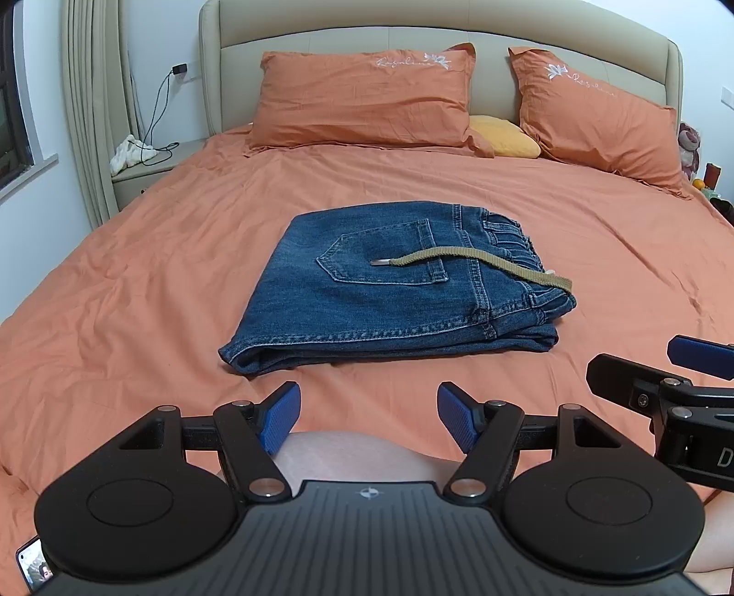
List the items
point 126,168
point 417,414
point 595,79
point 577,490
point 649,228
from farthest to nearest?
point 126,168, point 595,79, point 649,228, point 417,414, point 577,490

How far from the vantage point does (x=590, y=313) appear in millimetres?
375

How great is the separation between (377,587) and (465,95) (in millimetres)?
1113

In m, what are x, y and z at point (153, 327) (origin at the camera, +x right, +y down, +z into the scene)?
(-0.277, 0.024, 0.372)

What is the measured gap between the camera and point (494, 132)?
862 mm

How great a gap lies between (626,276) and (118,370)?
2.433ft

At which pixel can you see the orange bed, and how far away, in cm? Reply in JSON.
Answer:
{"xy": [138, 284], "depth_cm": 43.9}

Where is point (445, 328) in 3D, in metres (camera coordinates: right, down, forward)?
(0.076, 0.020, 0.331)

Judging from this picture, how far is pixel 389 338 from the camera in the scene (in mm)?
327

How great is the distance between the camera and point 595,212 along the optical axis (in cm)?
57.2

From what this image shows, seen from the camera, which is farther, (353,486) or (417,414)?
(417,414)

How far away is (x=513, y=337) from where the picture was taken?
34.2 centimetres

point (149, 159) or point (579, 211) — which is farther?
point (149, 159)

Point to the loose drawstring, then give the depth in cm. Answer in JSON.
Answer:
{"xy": [463, 252], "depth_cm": 37.4}

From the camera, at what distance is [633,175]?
0.806 metres

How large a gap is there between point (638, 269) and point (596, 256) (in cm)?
8.8

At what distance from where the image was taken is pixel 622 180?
0.766 meters

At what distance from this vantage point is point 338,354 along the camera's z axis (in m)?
0.332

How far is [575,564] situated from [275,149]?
1.063 metres
